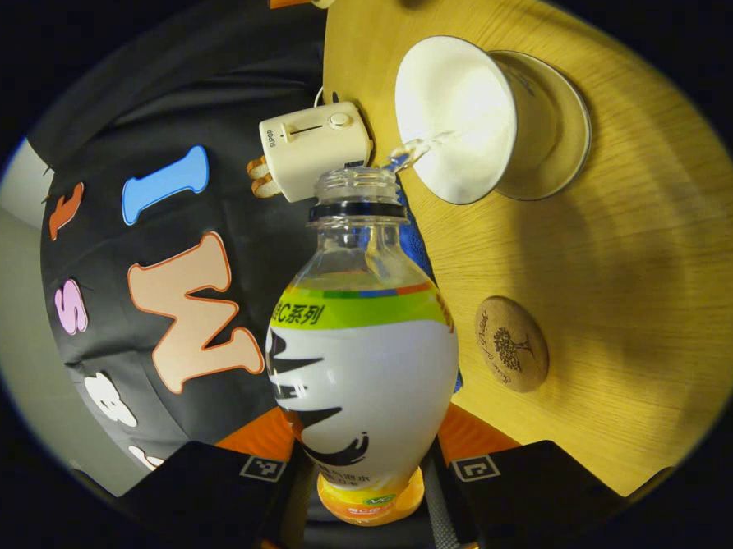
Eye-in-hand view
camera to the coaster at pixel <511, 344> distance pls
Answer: 18.5 cm.
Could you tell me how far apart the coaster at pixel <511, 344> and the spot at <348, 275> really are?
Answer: 17.5 cm.
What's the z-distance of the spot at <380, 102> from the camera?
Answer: 27.5 cm.
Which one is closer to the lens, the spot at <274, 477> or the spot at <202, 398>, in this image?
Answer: The spot at <274, 477>.
